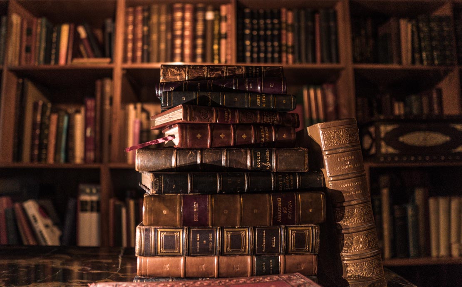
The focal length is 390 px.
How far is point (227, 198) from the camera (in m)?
0.484
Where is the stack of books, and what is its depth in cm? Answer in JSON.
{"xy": [227, 179], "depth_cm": 48.9}
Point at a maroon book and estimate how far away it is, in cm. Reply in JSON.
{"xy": [222, 115], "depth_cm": 52.3}
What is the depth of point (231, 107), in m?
0.538
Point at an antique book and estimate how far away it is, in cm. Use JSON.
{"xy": [226, 241], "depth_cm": 47.9}
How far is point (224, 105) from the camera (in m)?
0.534
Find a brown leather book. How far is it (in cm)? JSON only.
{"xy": [234, 209], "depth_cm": 48.2}
